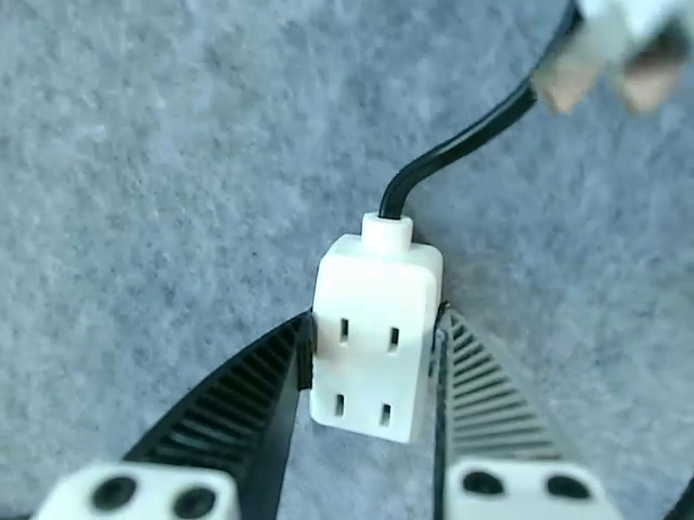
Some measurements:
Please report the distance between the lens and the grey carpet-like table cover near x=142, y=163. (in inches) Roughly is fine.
5 inches
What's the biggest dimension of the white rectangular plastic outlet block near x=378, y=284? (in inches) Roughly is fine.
2 inches
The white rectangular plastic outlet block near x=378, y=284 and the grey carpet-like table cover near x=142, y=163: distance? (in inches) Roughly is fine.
3 inches
